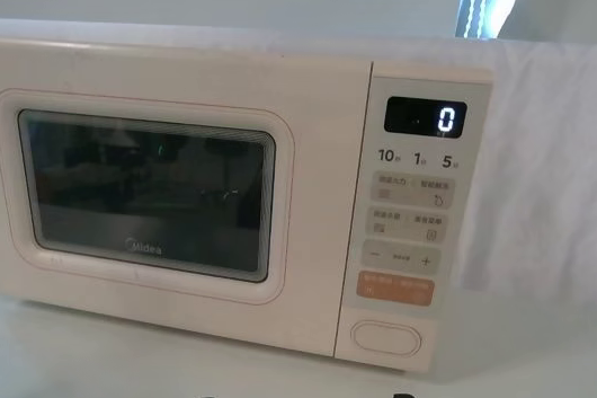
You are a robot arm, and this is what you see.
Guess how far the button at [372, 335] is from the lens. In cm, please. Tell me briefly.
Looking through the camera, the button at [372, 335] is about 37.1 centimetres away.

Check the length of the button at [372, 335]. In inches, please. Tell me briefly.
At full length, the button at [372, 335] measures close to 2.2 inches.

